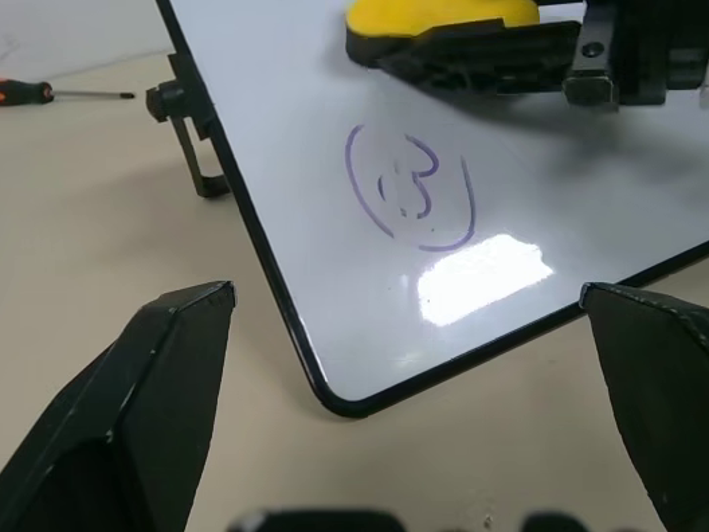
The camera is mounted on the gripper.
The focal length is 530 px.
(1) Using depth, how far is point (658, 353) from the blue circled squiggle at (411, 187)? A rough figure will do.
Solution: around 12 centimetres
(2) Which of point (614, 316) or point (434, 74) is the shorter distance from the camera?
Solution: point (614, 316)
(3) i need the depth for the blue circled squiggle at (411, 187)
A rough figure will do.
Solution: around 19 centimetres
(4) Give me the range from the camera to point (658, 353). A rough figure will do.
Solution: around 8 centimetres
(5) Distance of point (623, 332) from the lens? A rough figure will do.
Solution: around 9 centimetres
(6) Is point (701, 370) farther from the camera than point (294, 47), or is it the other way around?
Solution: point (294, 47)
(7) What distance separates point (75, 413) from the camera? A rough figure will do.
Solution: around 6 centimetres
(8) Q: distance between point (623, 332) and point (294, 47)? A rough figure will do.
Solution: around 16 centimetres
